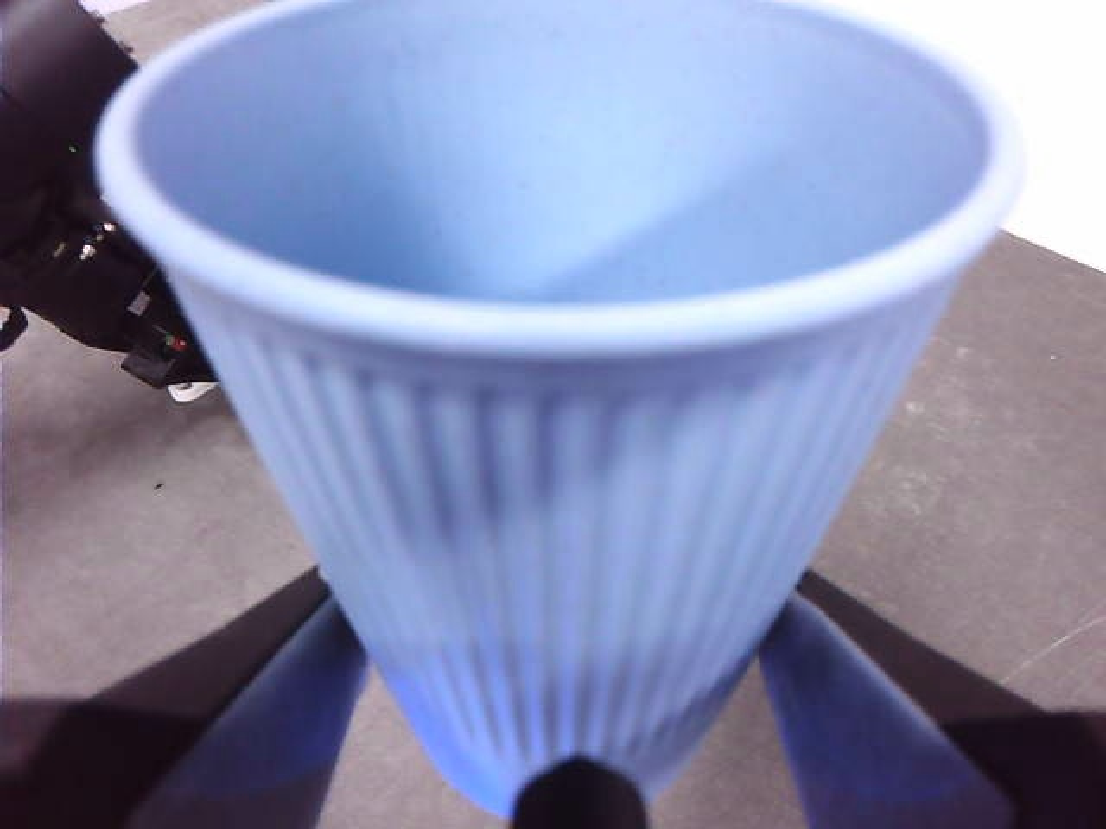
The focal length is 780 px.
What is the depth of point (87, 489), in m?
0.44
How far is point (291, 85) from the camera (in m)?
0.09
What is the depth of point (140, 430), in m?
0.47
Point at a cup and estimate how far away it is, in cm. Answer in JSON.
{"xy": [565, 289], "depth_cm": 11.6}
